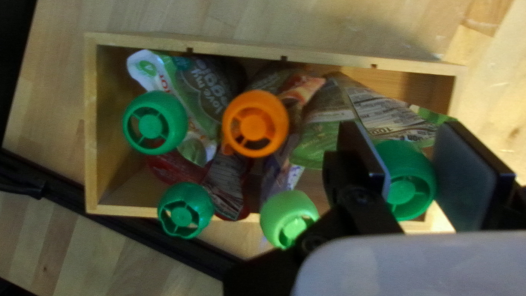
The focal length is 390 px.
Operator: would the green cap at pixel <156, 115> be more than 20 mm across
Robot: yes
Operator: What is the Euclidean distance between the wooden box at pixel <123, 190> and the green cap at pixel <156, 115>, in millimetres? Just the number.
Robot: 130
